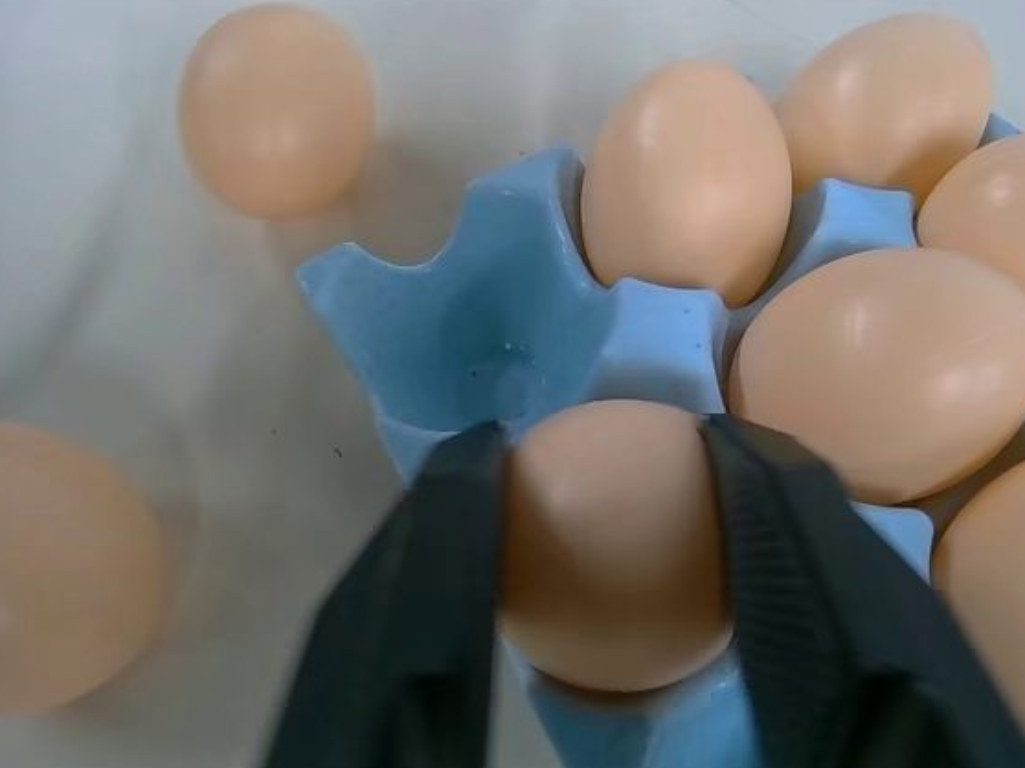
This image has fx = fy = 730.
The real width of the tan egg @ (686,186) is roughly 37 mm.
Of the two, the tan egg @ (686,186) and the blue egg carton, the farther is the blue egg carton.
